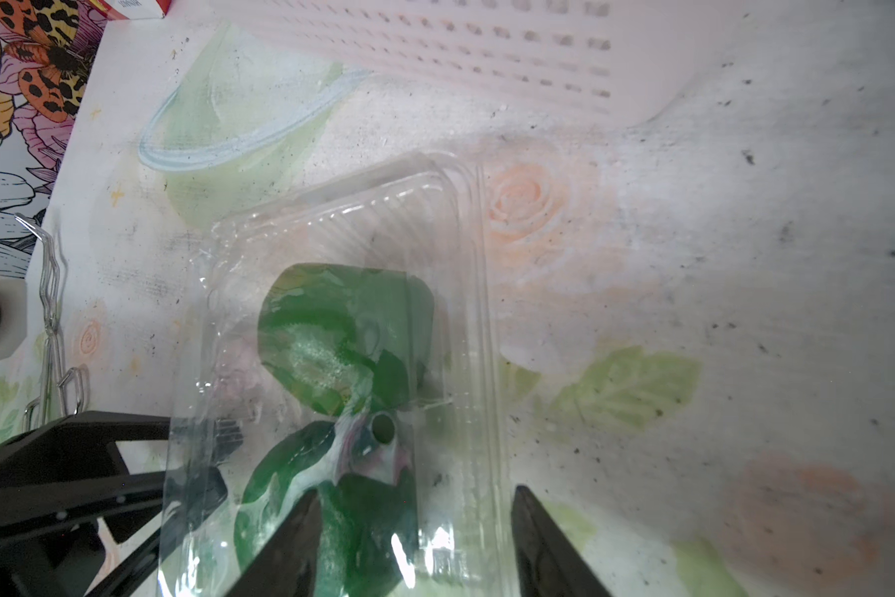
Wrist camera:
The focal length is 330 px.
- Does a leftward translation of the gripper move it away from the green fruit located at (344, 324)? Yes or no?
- No
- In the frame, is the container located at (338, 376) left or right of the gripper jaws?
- Left
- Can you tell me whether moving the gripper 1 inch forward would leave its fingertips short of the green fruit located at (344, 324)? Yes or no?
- Yes
